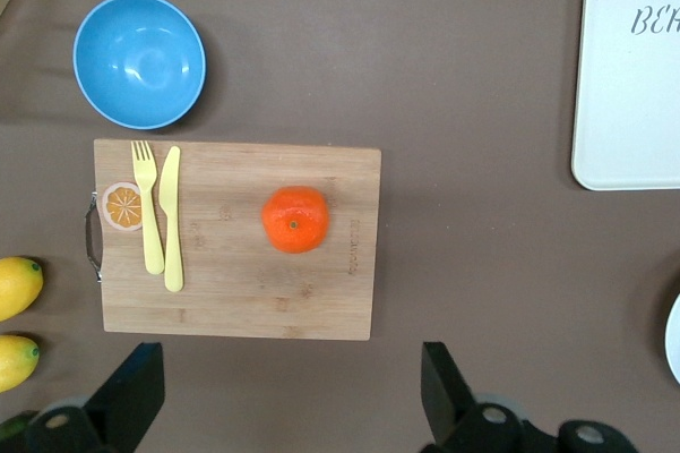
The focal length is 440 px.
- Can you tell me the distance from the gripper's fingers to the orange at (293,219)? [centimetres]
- 29.2 centimetres.
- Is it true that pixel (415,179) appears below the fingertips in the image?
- No.
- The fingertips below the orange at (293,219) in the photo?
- Yes.
